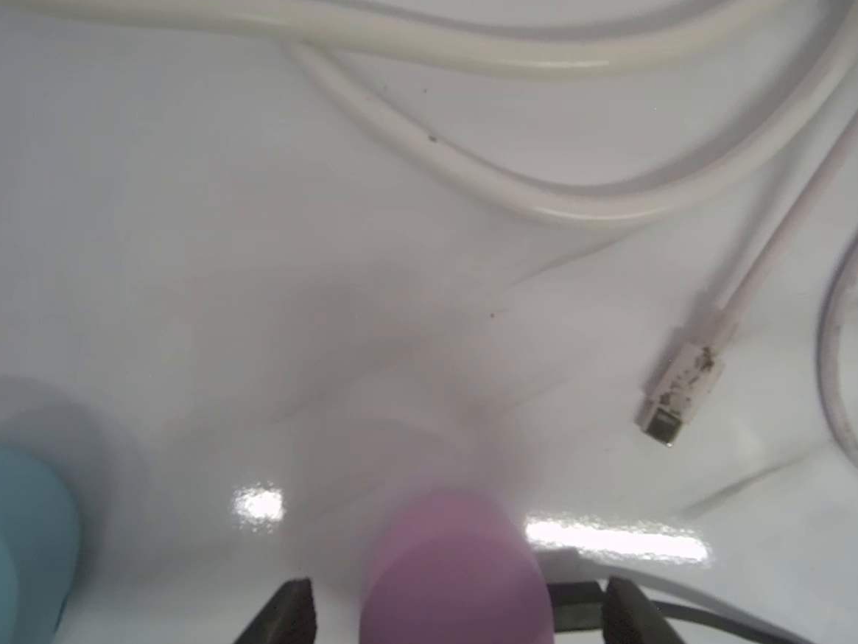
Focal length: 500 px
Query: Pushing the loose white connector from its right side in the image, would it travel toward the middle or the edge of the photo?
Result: The middle.
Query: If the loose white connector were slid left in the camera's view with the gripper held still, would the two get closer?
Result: Yes.
